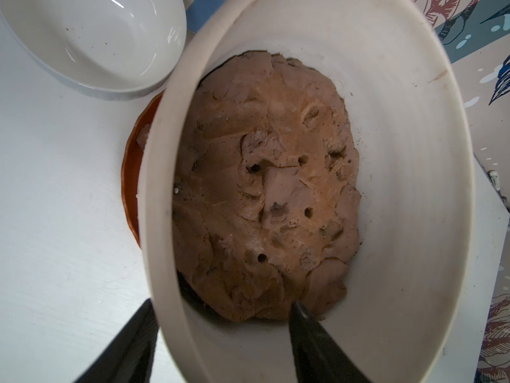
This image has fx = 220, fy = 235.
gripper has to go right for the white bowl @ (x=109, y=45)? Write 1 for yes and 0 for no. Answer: 0
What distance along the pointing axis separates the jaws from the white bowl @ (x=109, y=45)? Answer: 171mm
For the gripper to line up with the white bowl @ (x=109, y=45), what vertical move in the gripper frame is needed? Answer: 108mm up
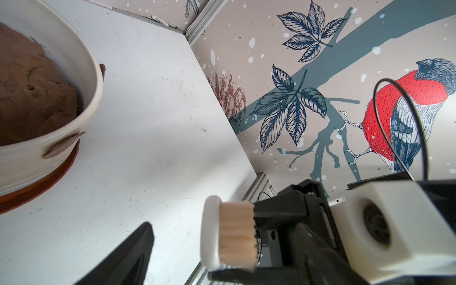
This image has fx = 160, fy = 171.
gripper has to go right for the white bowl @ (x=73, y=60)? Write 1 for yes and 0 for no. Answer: 0
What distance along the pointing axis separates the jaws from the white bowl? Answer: 185mm
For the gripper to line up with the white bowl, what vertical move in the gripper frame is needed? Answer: 79mm up
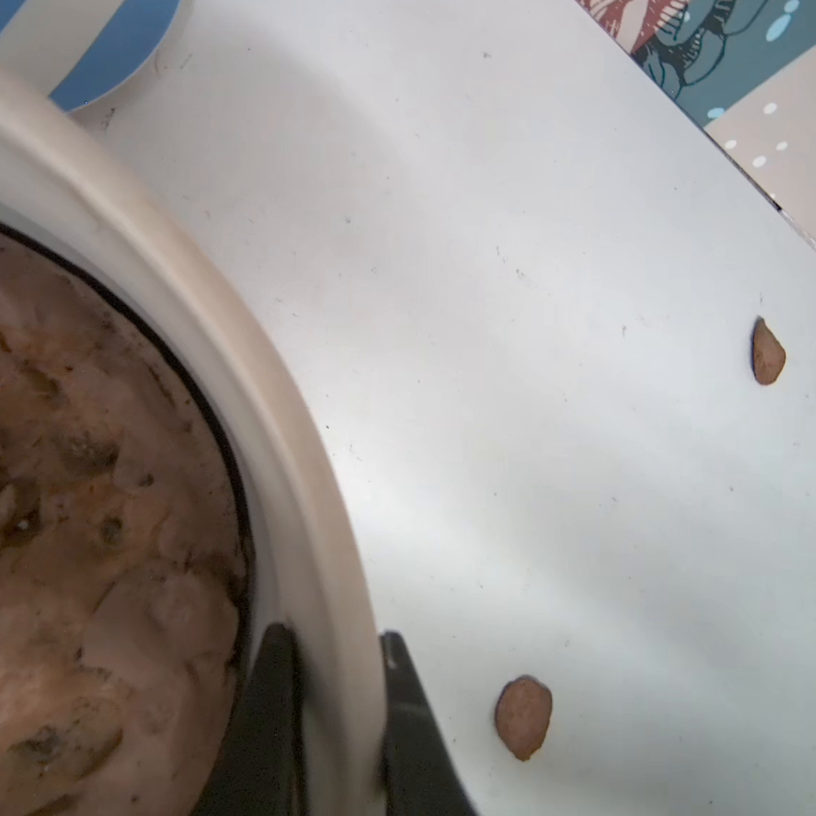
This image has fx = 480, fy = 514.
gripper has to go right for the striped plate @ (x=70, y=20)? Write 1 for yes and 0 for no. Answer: 0
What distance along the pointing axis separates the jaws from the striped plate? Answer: 197mm
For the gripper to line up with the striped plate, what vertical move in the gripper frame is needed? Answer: 125mm up
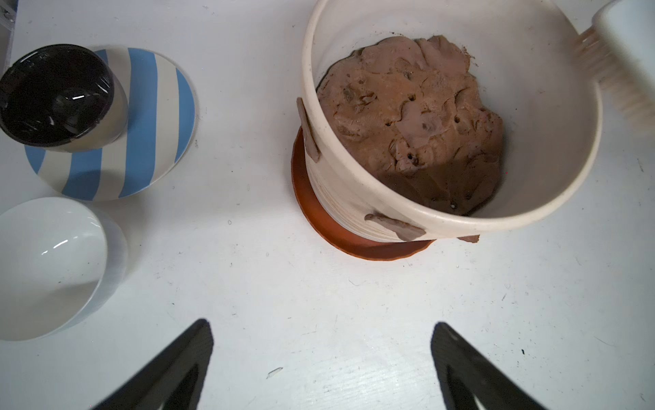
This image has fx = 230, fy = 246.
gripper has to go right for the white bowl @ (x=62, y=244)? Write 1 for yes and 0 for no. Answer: 0
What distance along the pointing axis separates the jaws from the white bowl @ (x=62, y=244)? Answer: 140mm
